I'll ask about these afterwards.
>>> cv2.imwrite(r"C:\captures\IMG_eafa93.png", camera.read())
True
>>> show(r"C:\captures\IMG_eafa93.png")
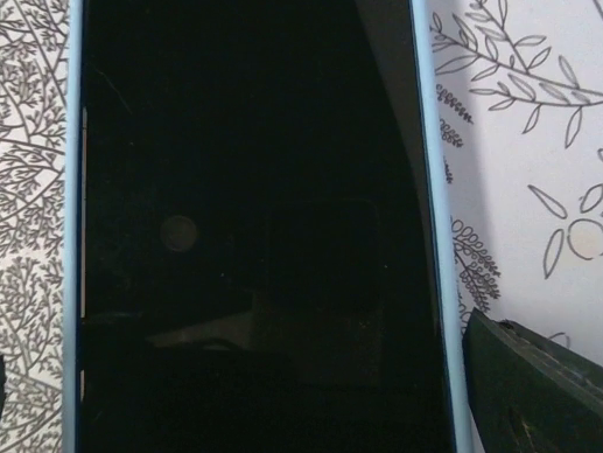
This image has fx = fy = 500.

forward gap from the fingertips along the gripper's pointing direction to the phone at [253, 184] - 0.8 in.
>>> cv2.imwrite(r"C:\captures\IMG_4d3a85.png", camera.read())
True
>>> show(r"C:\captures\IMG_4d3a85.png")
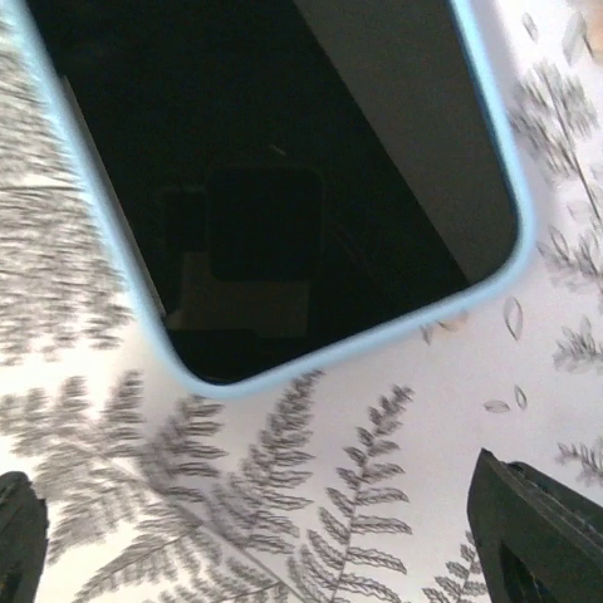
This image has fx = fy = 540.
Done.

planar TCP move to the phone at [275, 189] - Right by 0.0 in; up by 1.8 in.
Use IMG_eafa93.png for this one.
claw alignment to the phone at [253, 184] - Right by 0.1 in; up by 1.0 in.
